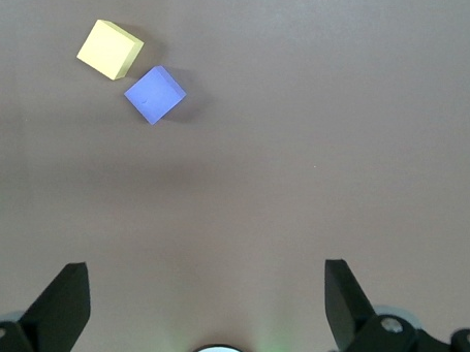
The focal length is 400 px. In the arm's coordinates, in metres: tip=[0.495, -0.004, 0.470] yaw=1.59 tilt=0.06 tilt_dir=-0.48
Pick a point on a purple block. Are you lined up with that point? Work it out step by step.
Purple block: at (154, 95)
Spot straight below the gripper: (232, 109)
Gap right in the picture ≈ -0.109 m
Gap up in the picture ≈ 0.030 m
Picture right, in the arm's axes = (cos(yaw), sin(yaw)) = (cos(1.59), sin(1.59)) = (-0.019, 1.000)
Picture up, in the arm's axes = (-sin(yaw), cos(yaw)) = (-1.000, -0.019)
Move = gap right × picture right + gap up × picture up = -0.109 × (-0.019, 1.000) + 0.030 × (-1.000, -0.019) = (-0.028, -0.110) m
Goal = tip + move = (0.495, -0.004) + (-0.028, -0.110) = (0.467, -0.114) m
Length of the move = √((-0.028)² + (-0.110)²) = 0.114 m
Lined up (within 0.02 m)? 0.114 ≥ 0.02, so no
